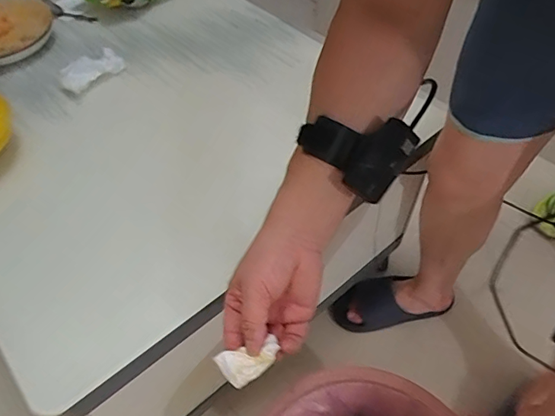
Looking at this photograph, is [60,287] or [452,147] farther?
[60,287]

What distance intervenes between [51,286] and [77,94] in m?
0.320

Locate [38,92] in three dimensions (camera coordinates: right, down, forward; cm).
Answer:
(-40.1, -19.3, 73.0)

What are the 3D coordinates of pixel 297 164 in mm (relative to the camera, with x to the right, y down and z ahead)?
(19, -41, 425)

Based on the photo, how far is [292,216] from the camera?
0.409m

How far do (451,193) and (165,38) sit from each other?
23.13 inches

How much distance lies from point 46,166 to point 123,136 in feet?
0.451

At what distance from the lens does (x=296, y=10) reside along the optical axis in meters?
1.690

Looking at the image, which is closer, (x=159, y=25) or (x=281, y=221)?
(x=281, y=221)

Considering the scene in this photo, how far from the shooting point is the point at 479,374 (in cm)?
86.8

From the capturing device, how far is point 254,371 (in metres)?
0.387

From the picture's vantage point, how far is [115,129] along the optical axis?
767 millimetres

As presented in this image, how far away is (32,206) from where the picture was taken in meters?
0.672

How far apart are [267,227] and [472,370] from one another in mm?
667

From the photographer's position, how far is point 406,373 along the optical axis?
962mm

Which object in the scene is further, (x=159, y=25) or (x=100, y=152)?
(x=159, y=25)

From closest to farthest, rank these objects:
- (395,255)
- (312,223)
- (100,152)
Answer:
(312,223) → (100,152) → (395,255)

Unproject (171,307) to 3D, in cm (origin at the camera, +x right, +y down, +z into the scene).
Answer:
(-16.5, 15.5, 67.5)

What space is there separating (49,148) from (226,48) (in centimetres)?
36.9

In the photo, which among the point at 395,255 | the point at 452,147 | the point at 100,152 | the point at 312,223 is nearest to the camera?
the point at 312,223

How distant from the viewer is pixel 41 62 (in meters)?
0.774

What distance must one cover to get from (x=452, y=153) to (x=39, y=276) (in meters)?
0.619

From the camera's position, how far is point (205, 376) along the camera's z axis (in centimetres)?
67.8
